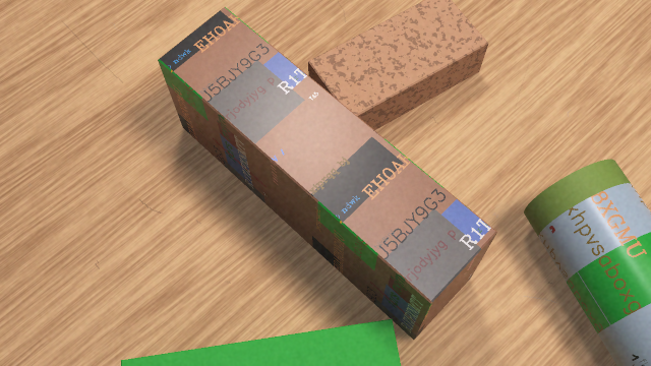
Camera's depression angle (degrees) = 65
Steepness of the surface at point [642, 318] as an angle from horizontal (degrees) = 37
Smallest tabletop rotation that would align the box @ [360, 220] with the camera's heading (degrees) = 45
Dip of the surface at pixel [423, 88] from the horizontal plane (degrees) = 90
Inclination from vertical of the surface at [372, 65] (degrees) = 90
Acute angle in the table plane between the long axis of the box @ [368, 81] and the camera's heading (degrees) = 59
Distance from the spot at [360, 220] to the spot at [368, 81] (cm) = 10.9
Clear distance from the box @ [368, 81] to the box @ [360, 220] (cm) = 1.4
